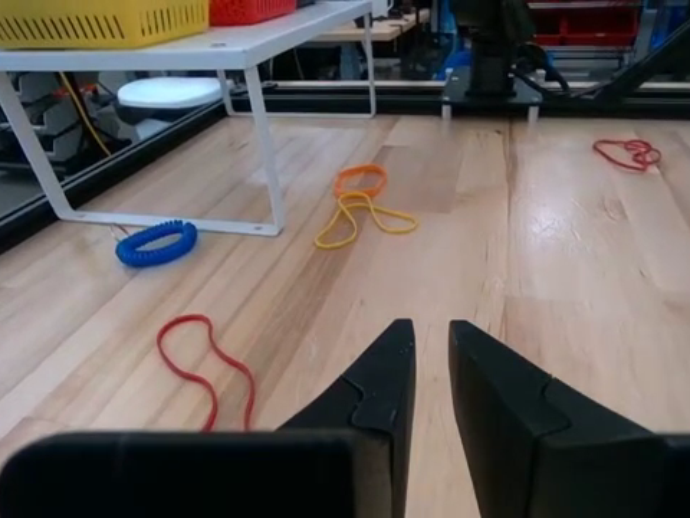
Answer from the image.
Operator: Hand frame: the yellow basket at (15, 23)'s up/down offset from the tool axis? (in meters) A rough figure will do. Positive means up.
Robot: 0.10
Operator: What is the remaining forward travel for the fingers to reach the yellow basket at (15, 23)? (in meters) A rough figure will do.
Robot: 0.24
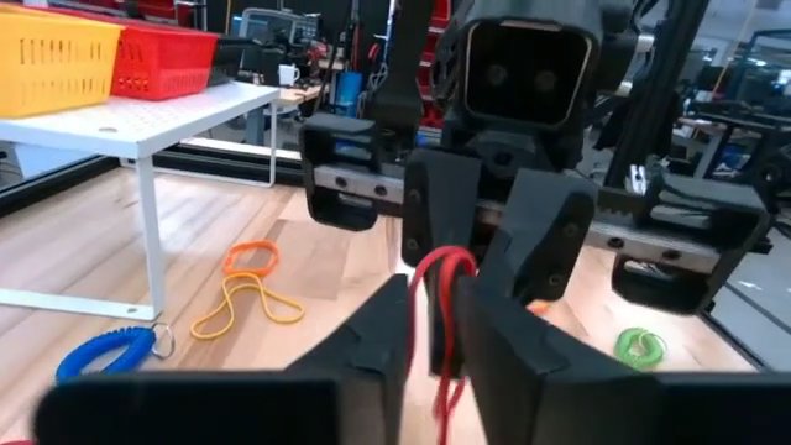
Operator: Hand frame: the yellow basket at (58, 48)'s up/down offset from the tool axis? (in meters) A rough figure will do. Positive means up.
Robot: 0.07
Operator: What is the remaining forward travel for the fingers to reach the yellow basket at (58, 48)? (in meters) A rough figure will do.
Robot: 0.17
